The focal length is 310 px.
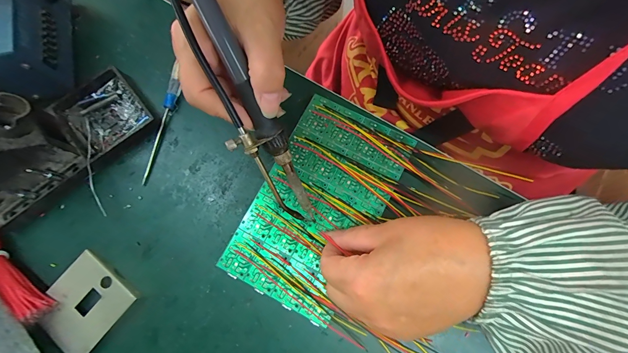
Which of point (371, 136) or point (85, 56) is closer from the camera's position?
point (371, 136)

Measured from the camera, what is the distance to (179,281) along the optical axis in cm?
26.3

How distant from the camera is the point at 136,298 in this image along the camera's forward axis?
25.4 cm

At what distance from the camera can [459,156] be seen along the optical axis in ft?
1.002

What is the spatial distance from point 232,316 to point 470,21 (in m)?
0.281

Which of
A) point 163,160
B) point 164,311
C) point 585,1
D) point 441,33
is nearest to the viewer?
point 585,1

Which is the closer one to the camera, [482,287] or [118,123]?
[482,287]

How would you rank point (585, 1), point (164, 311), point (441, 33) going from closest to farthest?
point (585, 1) < point (441, 33) < point (164, 311)

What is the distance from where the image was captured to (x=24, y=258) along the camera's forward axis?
0.272 metres

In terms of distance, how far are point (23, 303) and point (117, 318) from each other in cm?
6.7

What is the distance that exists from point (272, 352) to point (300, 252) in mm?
83

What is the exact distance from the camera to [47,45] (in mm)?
277

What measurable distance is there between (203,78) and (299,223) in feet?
0.443

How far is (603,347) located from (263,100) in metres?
0.217

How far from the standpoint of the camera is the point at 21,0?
0.260m

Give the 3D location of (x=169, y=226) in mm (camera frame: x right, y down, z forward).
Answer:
(-131, 45, 276)

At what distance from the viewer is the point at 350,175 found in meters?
0.267

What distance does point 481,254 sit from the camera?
6.43 inches

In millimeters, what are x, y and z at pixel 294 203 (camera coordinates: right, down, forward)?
(-17, 23, 263)

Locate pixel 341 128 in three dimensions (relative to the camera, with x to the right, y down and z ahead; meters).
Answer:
(0.025, -0.044, 0.277)

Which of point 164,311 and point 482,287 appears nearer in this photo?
point 482,287

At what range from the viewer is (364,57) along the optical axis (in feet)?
1.207

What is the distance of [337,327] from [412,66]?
21.3 cm
